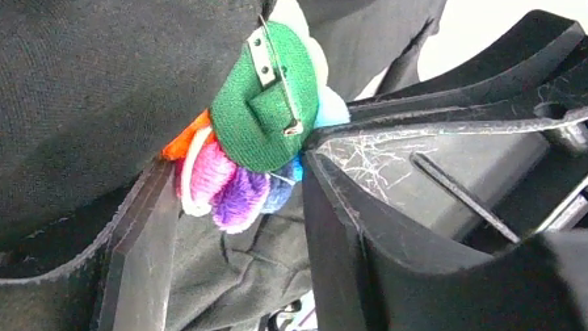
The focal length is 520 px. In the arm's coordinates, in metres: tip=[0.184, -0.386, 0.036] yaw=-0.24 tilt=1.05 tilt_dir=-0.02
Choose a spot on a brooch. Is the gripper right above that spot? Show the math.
Brooch: at (263, 110)
Where the gripper would land: (239, 163)
Gap right in the image ≈ 0.003 m
Gap up in the image ≈ 0.019 m
Image right, in the arm's axes = (cos(yaw), sin(yaw)) = (cos(-0.24), sin(-0.24)) = (0.971, -0.238)
Image up, in the arm's axes = (-sin(yaw), cos(yaw)) = (0.238, 0.971)
Move = gap right * image right + gap up * image up = 0.003 * (0.971, -0.238) + 0.019 * (0.238, 0.971) = (0.007, 0.018) m
Goal = tip + move = (0.184, -0.386) + (0.007, 0.018) = (0.191, -0.368) m
Distance to move = sqrt(0.007^2 + 0.018^2) = 0.019 m
Lined up (within 0.02 m)? 0.019 < 0.02, so yes
